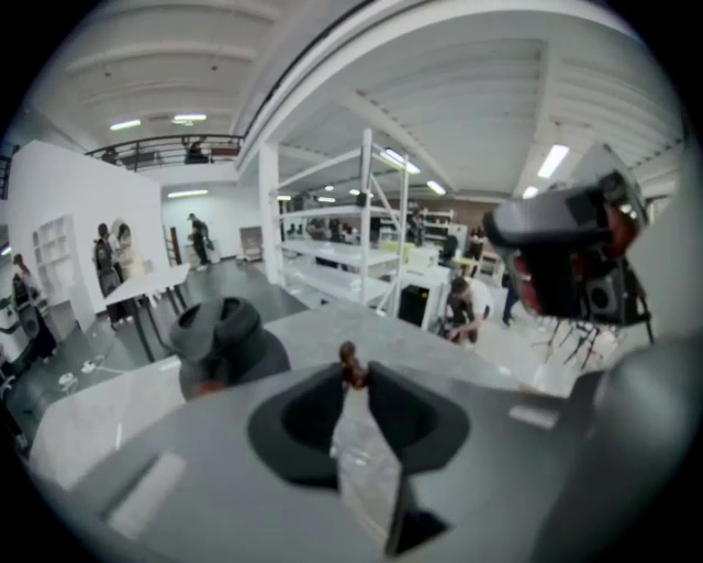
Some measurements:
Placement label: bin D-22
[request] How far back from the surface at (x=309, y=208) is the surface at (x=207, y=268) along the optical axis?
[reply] Approx. 1.73m
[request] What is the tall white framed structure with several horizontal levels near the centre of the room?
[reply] It is a white shelving rack.
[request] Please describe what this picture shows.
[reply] The picture is a fisheye view of a large, bright indoor workspace with several people in the background, dark gripper parts in the foreground and a grey and black device at the right.
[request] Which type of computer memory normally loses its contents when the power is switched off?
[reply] Random-access memory (RAM)
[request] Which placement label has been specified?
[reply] Bin D-22
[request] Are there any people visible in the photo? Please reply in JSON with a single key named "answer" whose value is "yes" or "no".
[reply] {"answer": "yes"}
